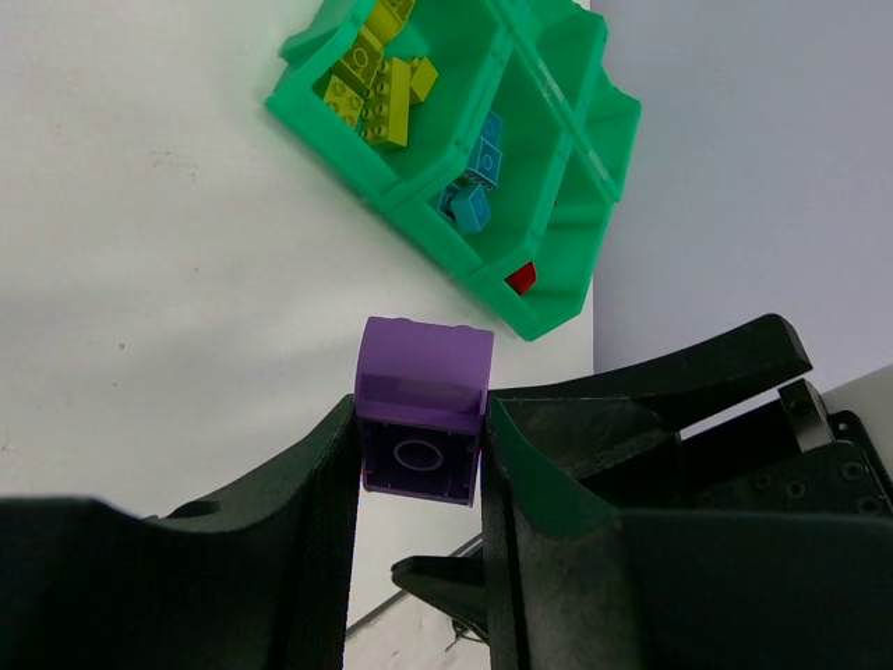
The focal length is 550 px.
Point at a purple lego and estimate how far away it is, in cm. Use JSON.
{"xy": [423, 373], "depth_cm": 12.7}
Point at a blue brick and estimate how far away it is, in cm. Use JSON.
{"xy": [469, 203], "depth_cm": 46.5}
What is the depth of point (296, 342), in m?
0.407
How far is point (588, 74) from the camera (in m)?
0.536
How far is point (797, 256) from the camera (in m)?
0.627
